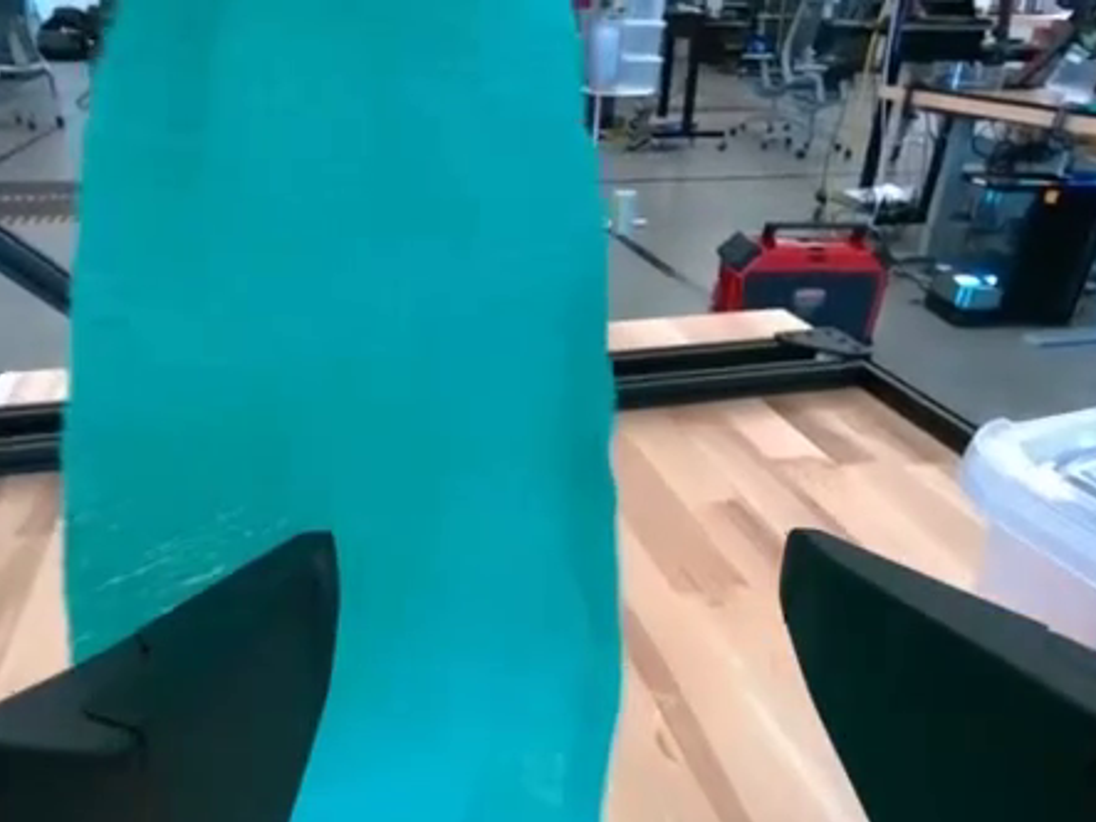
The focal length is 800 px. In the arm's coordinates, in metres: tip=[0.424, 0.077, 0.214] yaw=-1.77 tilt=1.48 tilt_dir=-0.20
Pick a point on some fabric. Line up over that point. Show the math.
Fabric: pixel (345, 370)
Where the gripper would land: below the picture
Error right in the picture: about -0.034 m
Error up in the picture: about 0.031 m
Picture right, in the arm's axes = (cos(yaw), sin(yaw)) = (cos(-1.77), sin(-1.77)) = (-0.198, -0.980)
Picture up, in the arm's axes = (-sin(yaw), cos(yaw)) = (0.980, -0.198)
Move = error right * picture right + error up * picture up = -0.034 * (-0.198, -0.980) + 0.031 * (0.980, -0.198) = (0.037, 0.027) m
Target = tip + move = (0.424, 0.077) + (0.037, 0.027) = (0.461, 0.104) m
Length of the move = sqrt(0.037^2 + 0.027^2) = 0.046 m
Lined up before the move (within 0.02 m)? 0.046 >= 0.02, so no
